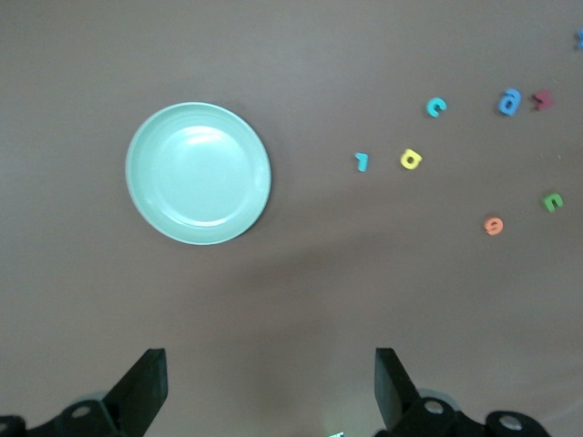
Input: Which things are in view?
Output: A plate, several small colourful letter-like pieces and two dark gripper fingers are in view.
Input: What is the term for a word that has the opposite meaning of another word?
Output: An antonym
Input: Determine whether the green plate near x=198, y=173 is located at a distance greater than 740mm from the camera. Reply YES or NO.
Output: NO.
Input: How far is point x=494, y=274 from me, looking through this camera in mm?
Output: 562
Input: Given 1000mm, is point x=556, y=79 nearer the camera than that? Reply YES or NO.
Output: YES.
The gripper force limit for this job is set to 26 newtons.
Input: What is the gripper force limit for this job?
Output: The gripper force limit is 26 newtons.
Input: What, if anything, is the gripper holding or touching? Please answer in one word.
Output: Nothing
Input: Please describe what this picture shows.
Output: A camera view from above shows a round turquoise plate and several small, colourful, letter-like pieces scattered on a plain grey-brown surface, with two dark gripper fingers at the lower edge.
